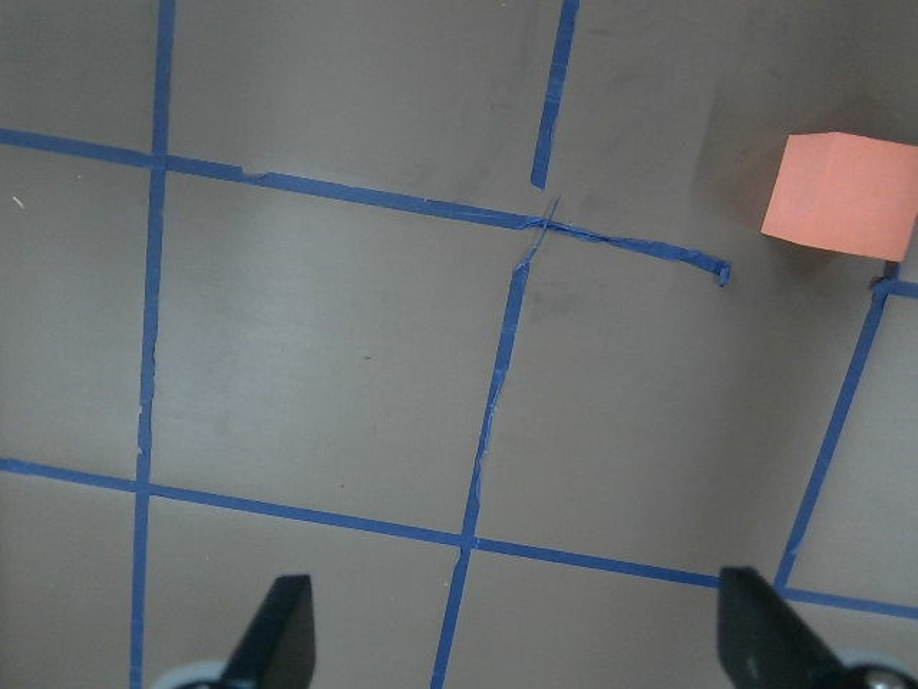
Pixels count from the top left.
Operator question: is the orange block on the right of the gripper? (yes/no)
yes

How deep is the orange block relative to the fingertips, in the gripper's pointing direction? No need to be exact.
Approx. 9 inches.

